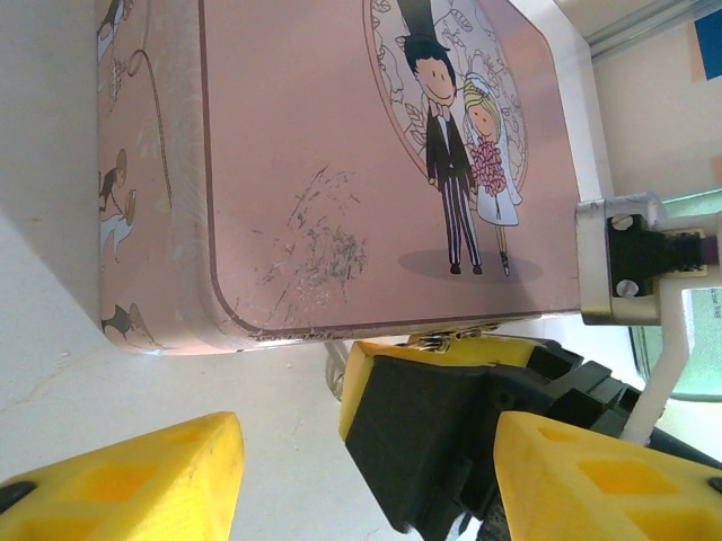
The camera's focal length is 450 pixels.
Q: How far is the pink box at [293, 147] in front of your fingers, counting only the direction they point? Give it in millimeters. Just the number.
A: 52
